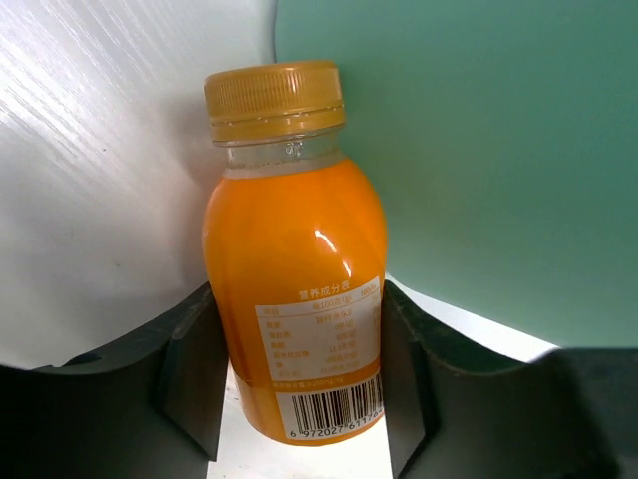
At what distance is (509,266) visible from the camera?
0.124 metres

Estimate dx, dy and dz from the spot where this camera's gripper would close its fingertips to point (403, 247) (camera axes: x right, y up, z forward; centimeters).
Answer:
(3.9, 1.5, 1.1)

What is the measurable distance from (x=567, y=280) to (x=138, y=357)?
4.42 inches

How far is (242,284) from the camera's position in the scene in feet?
0.349

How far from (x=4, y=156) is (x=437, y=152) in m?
0.121

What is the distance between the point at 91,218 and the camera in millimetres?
123

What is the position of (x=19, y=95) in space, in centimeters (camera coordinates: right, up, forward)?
(-8.4, 4.2, 10.7)

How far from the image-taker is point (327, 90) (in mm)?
104

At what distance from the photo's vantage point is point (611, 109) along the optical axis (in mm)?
74

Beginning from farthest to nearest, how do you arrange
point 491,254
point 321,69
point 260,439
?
point 260,439 → point 491,254 → point 321,69

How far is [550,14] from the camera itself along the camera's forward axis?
0.242 ft

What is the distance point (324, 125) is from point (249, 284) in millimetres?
48

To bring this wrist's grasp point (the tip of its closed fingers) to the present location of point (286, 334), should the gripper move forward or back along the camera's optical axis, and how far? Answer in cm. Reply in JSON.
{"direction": "back", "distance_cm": 4.0}

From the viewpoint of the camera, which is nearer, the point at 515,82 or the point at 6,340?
the point at 515,82

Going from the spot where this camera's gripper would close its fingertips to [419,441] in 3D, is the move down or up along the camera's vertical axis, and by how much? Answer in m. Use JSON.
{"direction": "down", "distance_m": 0.025}

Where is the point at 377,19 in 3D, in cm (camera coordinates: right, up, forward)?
(1.5, 6.1, 10.5)

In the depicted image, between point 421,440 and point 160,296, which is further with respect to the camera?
point 160,296

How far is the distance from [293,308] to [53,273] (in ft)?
0.250

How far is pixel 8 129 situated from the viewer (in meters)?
0.107

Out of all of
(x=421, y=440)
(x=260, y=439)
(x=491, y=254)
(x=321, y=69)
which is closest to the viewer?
(x=421, y=440)

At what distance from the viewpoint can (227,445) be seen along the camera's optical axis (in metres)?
0.169

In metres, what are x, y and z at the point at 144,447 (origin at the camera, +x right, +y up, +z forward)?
(-0.033, -0.037, 0.071)

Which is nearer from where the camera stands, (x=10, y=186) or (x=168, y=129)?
(x=10, y=186)

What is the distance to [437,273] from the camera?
0.159 meters

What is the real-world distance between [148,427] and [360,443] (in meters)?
0.188

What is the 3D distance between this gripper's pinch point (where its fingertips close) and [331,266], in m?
0.047

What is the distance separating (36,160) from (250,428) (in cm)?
13.5
